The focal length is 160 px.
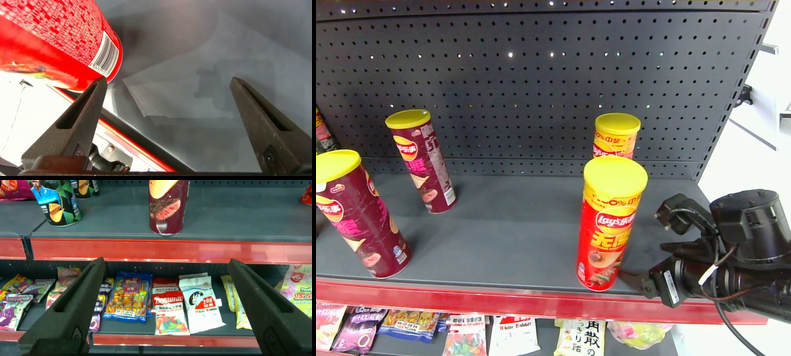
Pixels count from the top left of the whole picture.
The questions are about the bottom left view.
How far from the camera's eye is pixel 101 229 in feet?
0.987

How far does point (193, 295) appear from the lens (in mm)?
637

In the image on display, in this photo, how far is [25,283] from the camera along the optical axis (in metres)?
0.756

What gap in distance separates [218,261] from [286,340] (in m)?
0.230

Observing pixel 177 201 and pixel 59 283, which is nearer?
pixel 177 201

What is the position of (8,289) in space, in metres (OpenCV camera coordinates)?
(-0.670, 0.079, 0.719)

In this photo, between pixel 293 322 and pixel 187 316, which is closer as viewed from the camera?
pixel 293 322

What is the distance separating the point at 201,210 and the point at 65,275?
69.8 cm

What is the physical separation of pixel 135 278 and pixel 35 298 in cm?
44.1

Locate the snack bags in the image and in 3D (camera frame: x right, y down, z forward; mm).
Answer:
(165, 304), at (42, 127, 617)

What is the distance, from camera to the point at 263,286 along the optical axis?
0.303ft

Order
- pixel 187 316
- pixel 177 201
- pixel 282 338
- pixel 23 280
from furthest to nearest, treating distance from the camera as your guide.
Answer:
pixel 23 280 → pixel 187 316 → pixel 177 201 → pixel 282 338

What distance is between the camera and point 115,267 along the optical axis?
2.447 ft

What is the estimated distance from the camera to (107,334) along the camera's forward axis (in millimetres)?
575

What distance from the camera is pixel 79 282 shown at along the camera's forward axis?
0.093 m

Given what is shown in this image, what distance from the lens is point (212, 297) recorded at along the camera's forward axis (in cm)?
63.5

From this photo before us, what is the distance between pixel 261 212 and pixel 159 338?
49.1 centimetres

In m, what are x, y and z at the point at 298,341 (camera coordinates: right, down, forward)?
(0.057, 0.028, 0.063)
